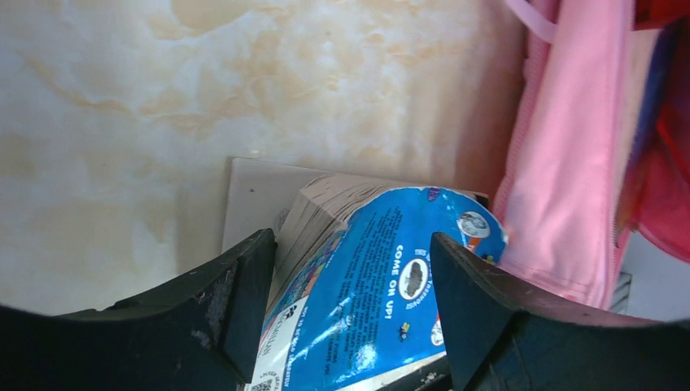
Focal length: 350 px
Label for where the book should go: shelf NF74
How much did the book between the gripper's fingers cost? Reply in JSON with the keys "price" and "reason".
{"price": null, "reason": "The photo doesn't show what the book cost, so I can't tell."}
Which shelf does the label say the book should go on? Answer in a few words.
Shelf NF74
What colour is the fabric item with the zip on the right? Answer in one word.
Pink
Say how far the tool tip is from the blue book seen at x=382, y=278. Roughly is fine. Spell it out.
three inches
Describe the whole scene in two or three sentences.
Two dark gripper fingers reach in from the bottom of the view, with a glossy, bent book between them. The book lies on a pale, marbled surface. On the right is a pink fabric item with a zip, with something red beside it.
